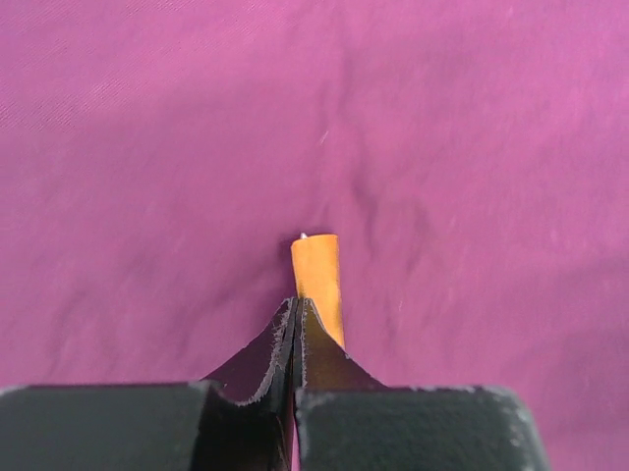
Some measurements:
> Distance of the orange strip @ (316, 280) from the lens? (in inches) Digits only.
5.8
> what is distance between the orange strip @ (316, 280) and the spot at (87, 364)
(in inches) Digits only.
3.8
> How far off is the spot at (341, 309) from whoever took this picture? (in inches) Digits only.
6.4
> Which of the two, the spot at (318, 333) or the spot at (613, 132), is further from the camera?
spot at (613, 132)
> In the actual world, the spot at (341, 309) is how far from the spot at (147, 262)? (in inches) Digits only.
3.1
